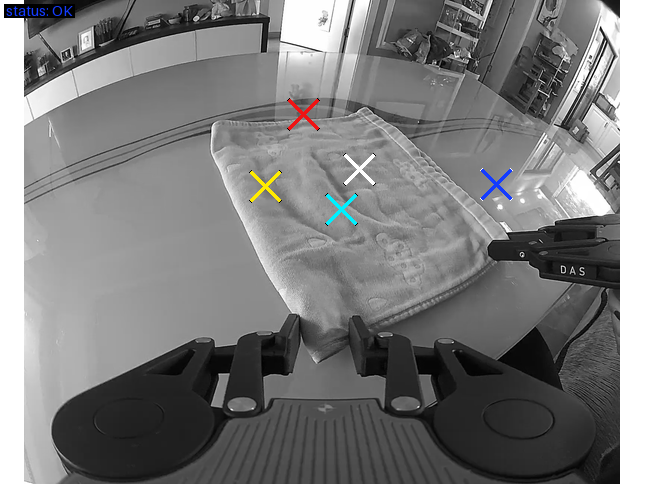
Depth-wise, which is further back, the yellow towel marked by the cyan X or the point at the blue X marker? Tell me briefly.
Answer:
The point at the blue X marker is deeper.
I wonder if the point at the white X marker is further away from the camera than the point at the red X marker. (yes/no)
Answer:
No
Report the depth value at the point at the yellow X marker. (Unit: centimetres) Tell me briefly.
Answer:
20.4 cm from the camera.
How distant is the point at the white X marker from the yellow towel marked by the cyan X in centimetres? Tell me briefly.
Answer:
That's roughly 5.7 cm.
